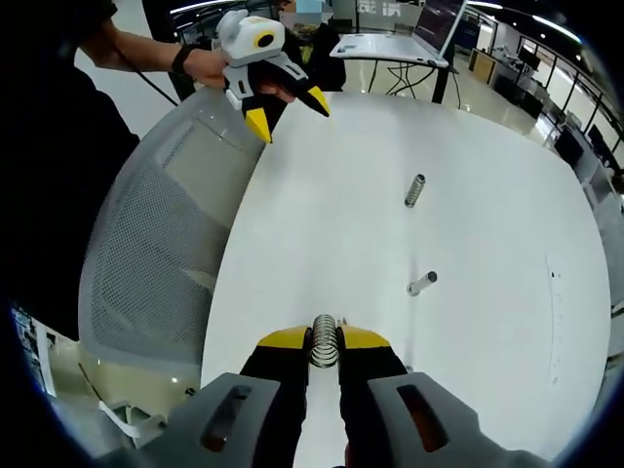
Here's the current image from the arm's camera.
**Question:** distance from camera to the spring @ (x=324, y=343) (centimeters)? Reply in plain English.
**Answer:** Roughly 10.5 cm from the viewpoint.

**Question:** distance from camera to point (x=313, y=194) (centimeters)? Reply in plain English.
**Answer:** Roughly 30.1 cm from the viewpoint.

**Question:** distance from camera to point (x=229, y=248) (centimeters)? Reply in plain English.
**Answer:** Roughly 27.5 cm from the viewpoint.

**Question:** distance from camera to point (x=146, y=278) (centimeters)? Reply in plain English.
**Answer:** Roughly 19.8 cm from the viewpoint.

**Question:** distance from camera to point (x=330, y=169) (centimeters)? Reply in plain English.
**Answer:** Roughly 32.2 cm from the viewpoint.

